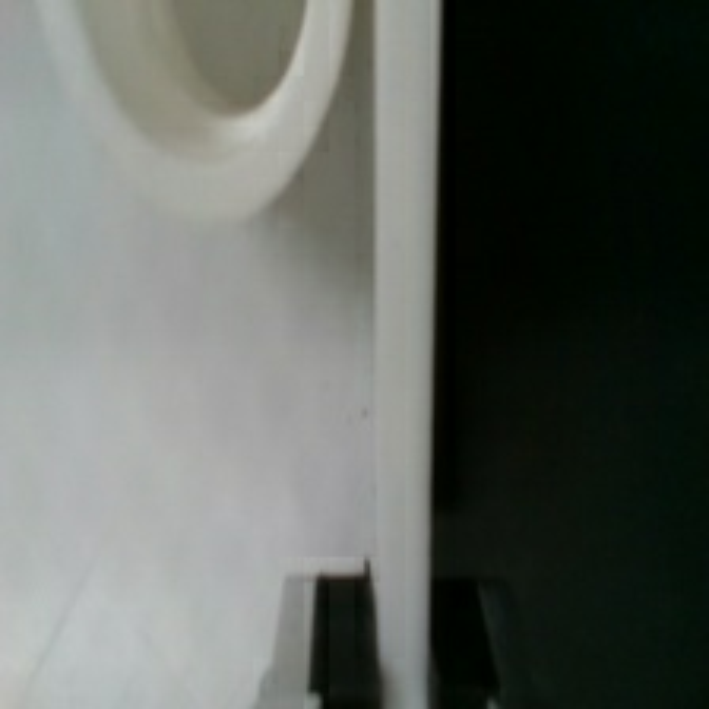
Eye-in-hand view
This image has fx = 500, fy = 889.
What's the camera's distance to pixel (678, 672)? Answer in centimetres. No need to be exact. ~11 cm
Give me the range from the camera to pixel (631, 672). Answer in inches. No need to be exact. ~4 in
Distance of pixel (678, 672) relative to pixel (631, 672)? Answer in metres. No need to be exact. ~0.01 m
